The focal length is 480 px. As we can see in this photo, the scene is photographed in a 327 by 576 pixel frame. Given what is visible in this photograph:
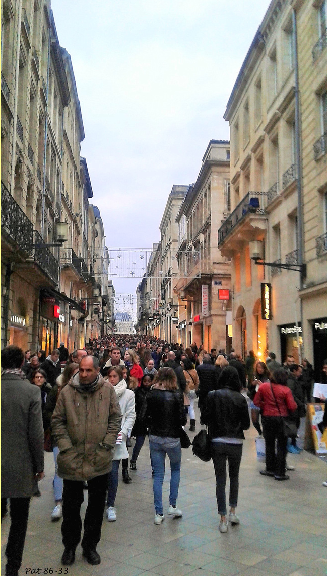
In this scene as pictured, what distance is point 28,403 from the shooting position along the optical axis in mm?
4273

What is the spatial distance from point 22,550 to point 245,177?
2474 centimetres

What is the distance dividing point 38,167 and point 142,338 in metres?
31.3

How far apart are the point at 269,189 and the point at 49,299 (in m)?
11.6

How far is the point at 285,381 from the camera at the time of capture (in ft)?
26.4

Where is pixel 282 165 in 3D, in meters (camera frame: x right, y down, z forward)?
(4.95, -5.07, 19.91)

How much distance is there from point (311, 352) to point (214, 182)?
22.1 meters

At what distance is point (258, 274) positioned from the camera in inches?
926

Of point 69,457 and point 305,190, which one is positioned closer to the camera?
point 69,457

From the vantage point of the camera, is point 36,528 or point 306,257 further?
point 306,257

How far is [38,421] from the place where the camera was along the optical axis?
428 centimetres

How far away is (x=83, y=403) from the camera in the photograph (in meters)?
4.68

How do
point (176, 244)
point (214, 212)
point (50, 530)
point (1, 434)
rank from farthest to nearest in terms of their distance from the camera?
1. point (176, 244)
2. point (214, 212)
3. point (50, 530)
4. point (1, 434)

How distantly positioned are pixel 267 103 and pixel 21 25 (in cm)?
1117

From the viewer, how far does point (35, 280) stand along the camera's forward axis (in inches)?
787

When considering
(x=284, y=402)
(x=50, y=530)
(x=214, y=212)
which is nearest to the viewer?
(x=50, y=530)

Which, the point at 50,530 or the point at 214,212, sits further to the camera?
the point at 214,212

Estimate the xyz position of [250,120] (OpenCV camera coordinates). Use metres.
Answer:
(4.61, -8.88, 25.43)

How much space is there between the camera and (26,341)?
20.8 metres

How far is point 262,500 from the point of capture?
656 cm

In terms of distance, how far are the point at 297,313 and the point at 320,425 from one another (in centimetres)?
986

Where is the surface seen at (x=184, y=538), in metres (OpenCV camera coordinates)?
(0.22, 2.68, 5.15)

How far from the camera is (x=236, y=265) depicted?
28491mm
